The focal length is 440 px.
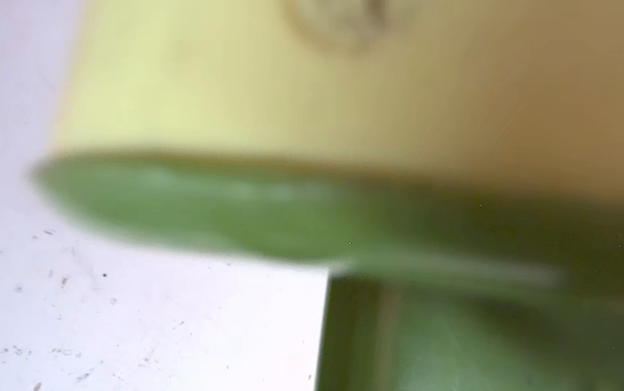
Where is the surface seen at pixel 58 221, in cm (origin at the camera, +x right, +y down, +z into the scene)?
(-16.0, 1.6, 32.5)

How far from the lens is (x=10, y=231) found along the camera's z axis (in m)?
0.337

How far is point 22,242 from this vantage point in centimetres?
33.2

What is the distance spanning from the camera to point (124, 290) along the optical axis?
297 millimetres

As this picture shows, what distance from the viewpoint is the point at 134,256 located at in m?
0.299

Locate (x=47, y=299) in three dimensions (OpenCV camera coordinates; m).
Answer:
(-0.162, 0.062, 0.315)

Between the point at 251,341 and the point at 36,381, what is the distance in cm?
14.2

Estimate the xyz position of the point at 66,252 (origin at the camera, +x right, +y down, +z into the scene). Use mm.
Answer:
(-152, 35, 318)

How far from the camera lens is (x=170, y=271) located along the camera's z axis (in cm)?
28.8

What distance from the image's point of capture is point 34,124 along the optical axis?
350 mm

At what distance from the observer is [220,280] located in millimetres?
275

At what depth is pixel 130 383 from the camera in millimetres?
283

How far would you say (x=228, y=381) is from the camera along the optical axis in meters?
0.261
